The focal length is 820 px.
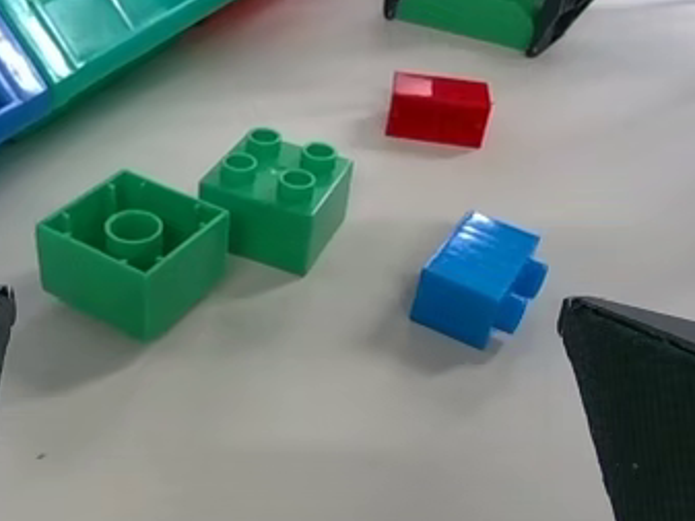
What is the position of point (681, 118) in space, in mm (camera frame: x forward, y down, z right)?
(304, -50, 116)

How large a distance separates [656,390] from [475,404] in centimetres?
9.4

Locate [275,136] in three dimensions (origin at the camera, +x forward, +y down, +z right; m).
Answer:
(0.221, -0.034, -0.020)

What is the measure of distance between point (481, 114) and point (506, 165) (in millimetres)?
18

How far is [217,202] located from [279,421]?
6.3 cm

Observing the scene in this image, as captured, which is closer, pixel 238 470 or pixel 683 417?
pixel 683 417

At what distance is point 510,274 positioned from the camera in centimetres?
19.4

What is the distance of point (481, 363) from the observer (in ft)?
0.62

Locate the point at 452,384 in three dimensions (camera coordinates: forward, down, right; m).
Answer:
(0.184, 0.027, 0.023)

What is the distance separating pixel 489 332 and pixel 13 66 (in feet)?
0.44

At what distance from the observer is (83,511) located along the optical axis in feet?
0.46

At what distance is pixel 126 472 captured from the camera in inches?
5.93

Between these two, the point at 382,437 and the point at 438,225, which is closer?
the point at 382,437

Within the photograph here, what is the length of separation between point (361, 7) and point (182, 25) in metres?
0.12

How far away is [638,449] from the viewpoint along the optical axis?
0.09 metres

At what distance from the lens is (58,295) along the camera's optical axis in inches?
7.31

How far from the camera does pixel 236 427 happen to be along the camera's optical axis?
16.4 cm

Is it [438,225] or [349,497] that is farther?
[438,225]

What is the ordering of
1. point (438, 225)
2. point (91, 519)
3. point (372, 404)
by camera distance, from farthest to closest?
point (438, 225) → point (372, 404) → point (91, 519)

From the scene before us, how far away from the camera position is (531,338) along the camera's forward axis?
199 mm

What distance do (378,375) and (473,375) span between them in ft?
0.07

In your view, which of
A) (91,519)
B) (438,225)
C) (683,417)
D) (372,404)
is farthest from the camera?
(438,225)

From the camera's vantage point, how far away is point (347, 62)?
31.5cm
